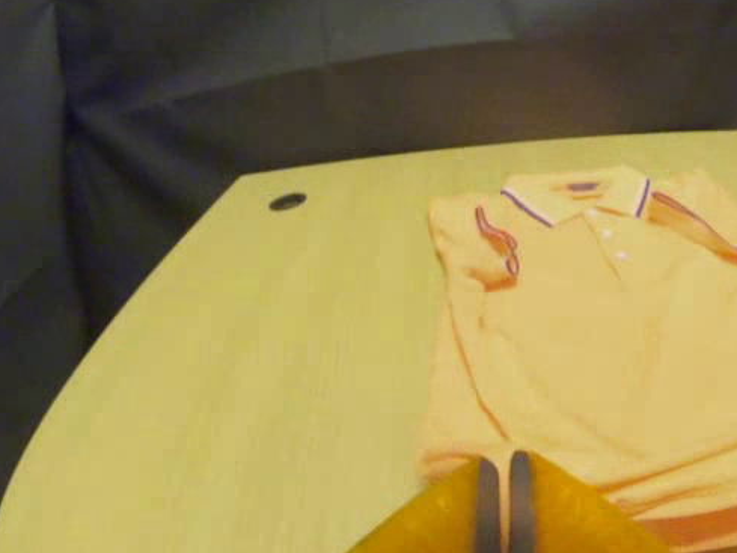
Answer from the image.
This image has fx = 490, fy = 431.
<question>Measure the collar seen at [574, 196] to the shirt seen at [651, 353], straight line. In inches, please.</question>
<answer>Roughly 11.5in</answer>
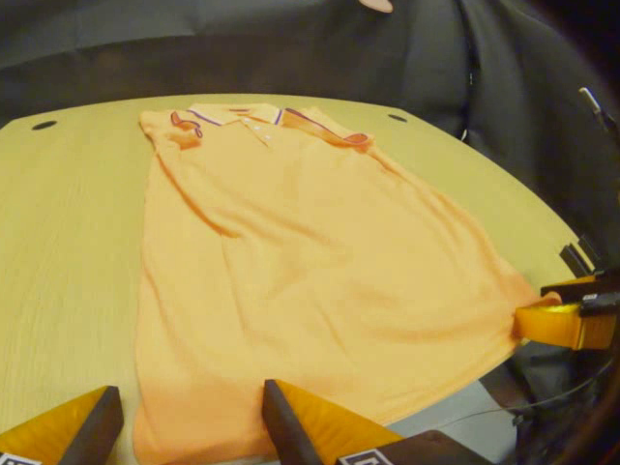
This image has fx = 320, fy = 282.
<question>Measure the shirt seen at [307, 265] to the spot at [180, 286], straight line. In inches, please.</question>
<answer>Roughly 3.9in</answer>
